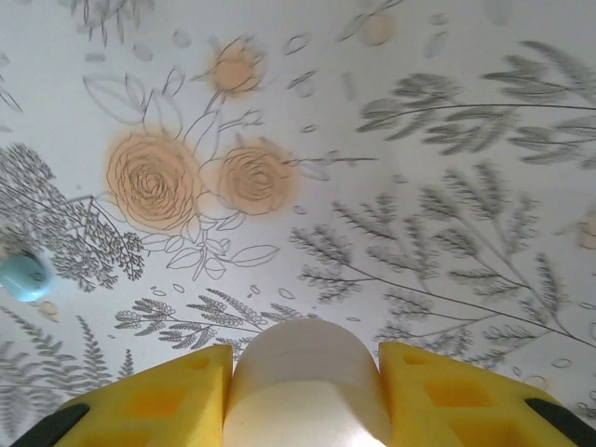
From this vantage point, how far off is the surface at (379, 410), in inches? 3.0 inches.
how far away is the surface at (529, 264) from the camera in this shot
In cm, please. 13.0 centimeters.
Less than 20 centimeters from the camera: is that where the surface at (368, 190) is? Yep.
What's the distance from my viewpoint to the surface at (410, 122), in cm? 12.1 centimeters.
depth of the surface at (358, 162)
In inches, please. 5.0 inches.
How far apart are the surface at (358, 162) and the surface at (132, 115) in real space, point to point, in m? 0.086 meters.
